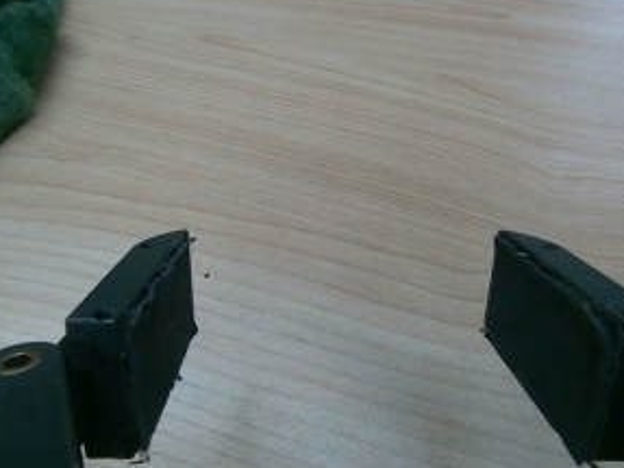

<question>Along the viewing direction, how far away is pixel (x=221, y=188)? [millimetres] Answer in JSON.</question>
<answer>{"answer_mm": 174}</answer>
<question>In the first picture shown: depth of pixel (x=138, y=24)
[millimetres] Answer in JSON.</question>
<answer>{"answer_mm": 239}</answer>
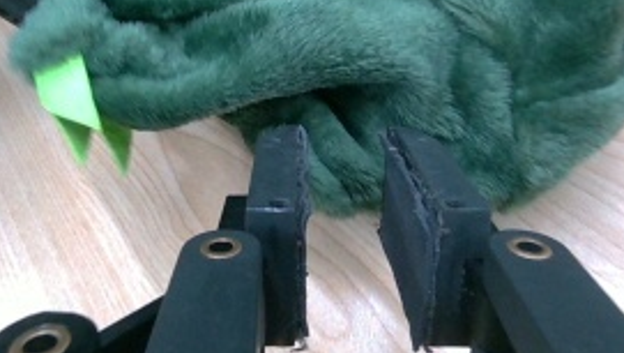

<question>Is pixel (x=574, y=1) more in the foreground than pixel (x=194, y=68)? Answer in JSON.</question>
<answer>{"answer": true}</answer>
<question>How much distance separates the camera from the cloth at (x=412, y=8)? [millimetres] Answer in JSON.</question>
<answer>{"answer_mm": 117}</answer>
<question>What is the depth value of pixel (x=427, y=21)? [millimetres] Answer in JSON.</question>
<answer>{"answer_mm": 116}</answer>
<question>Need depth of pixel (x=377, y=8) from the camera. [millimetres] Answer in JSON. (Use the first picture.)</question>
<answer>{"answer_mm": 242}</answer>
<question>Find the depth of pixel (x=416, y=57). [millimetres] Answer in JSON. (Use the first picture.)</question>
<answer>{"answer_mm": 217}</answer>
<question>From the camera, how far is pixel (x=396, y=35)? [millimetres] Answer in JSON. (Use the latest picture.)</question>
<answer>{"answer_mm": 114}</answer>
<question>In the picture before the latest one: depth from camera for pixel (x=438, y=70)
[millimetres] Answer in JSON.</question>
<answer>{"answer_mm": 211}</answer>
